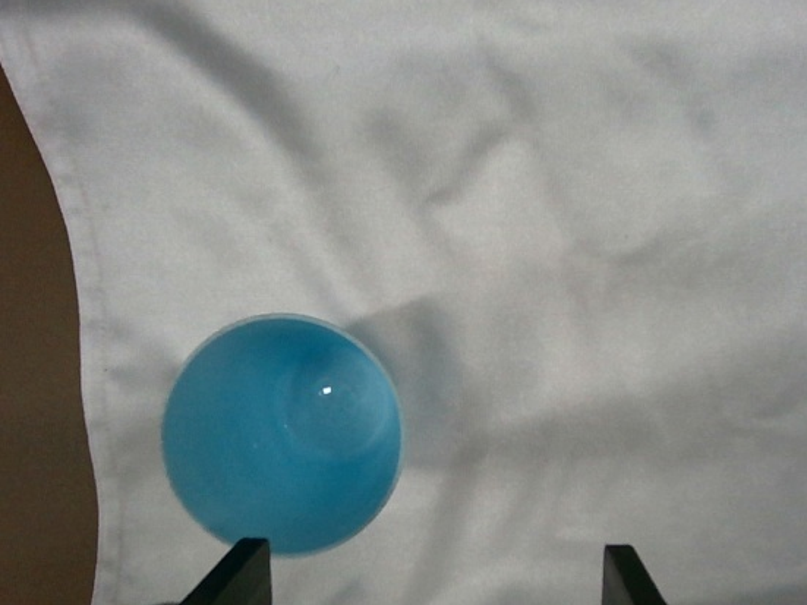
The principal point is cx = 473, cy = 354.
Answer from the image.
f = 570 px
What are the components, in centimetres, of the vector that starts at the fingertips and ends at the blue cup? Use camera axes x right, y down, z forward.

[-7.4, -2.7, 9.0]

